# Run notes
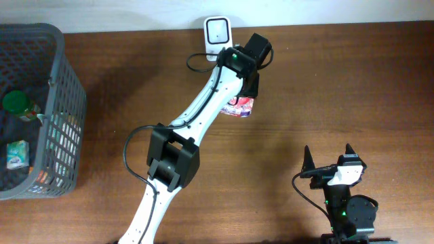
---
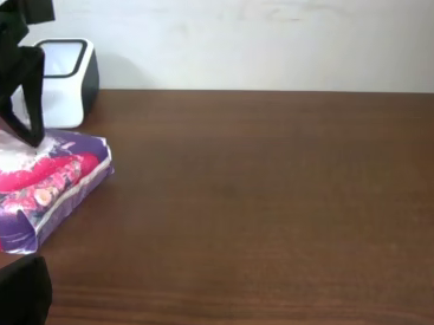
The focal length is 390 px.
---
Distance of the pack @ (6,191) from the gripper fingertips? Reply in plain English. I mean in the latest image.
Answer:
282 millimetres in a straight line.
